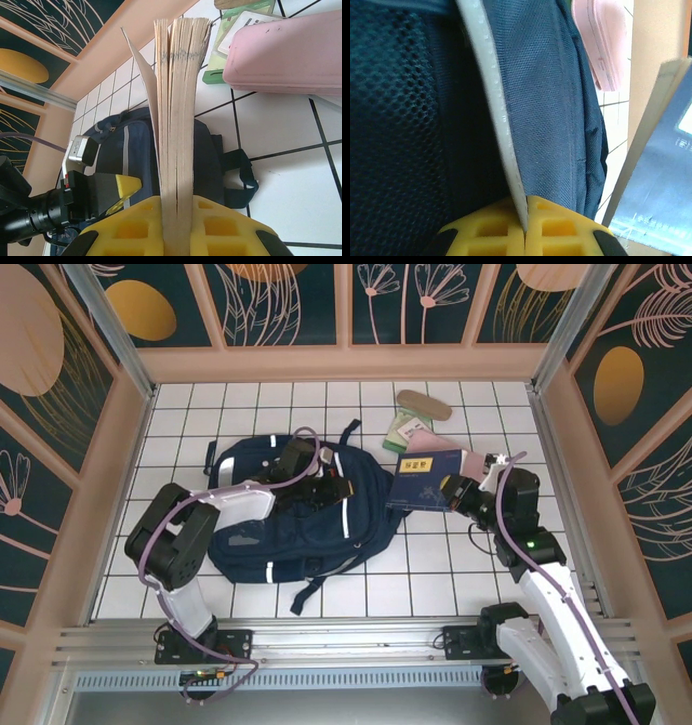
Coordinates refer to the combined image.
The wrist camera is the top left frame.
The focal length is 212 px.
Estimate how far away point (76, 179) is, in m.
0.284
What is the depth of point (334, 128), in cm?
22.9
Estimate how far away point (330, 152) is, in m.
0.226
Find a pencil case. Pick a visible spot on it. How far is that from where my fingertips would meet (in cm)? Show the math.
Where the fingertips would meet: pixel (175, 208), depth ≈ 9.3 cm
Pencil case: pixel (289, 50), depth ≈ 24.5 cm
Forward = object depth - fingertip depth = 24.5 - 9.3 = 15.2 cm
Right of the fingertips ≈ 13.7 cm
Down from the fingertips ≈ -12.7 cm
Straight-line distance = √(forward² + right² + down²) = √(15.2² + 13.7² + (-12.7)²) = 24.1 cm
